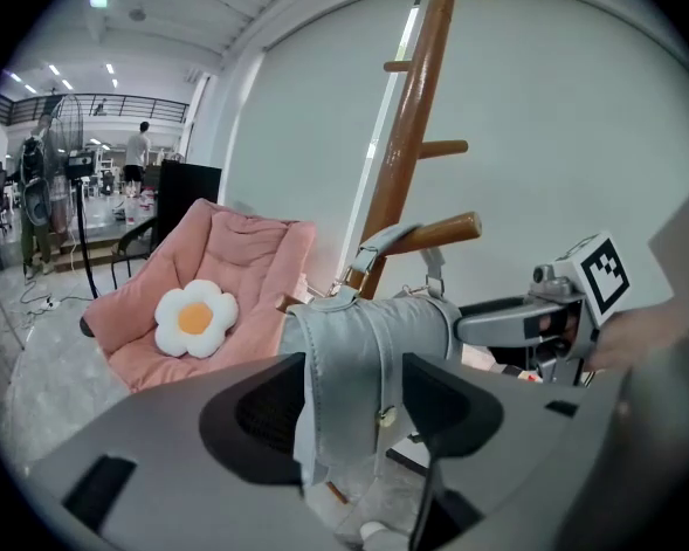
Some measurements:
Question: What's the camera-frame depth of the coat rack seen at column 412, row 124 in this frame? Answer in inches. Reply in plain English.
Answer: It's roughly 4.9 inches from the lens.

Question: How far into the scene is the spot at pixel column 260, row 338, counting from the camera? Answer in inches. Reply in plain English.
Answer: 19.2 inches, roughly.

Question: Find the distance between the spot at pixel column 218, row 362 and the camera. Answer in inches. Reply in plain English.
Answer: 16.6 inches.

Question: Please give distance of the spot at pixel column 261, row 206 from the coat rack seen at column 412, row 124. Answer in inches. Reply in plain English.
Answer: I'd say 50.0 inches.

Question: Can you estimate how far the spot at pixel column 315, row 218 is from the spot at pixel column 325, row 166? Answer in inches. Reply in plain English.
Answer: The distance is about 10.2 inches.

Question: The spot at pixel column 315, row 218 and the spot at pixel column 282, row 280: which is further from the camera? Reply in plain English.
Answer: The spot at pixel column 315, row 218 is the more distant one.

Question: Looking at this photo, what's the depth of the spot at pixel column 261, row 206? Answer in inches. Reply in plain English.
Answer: 45.4 inches.

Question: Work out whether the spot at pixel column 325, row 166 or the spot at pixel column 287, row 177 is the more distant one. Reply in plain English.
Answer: The spot at pixel column 287, row 177 lies farther out.

